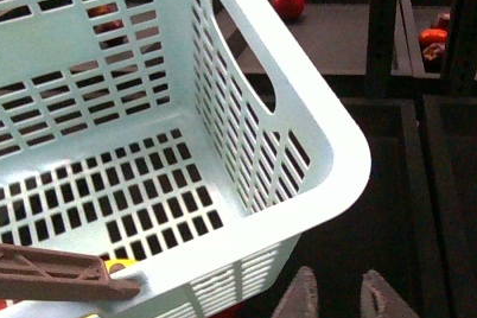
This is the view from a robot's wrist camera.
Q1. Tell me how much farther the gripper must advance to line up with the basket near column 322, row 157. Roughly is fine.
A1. 137 millimeters

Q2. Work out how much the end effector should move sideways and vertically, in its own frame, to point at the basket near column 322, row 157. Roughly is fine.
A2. right: 4 millimeters; down: 40 millimeters

